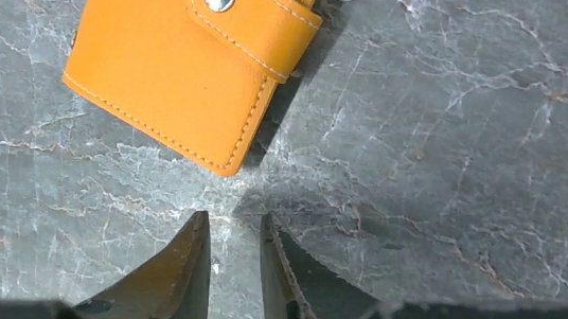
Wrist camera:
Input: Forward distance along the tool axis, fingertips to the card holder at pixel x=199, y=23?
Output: 4.0 cm.
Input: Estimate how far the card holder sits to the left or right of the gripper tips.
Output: 1.0 cm left.
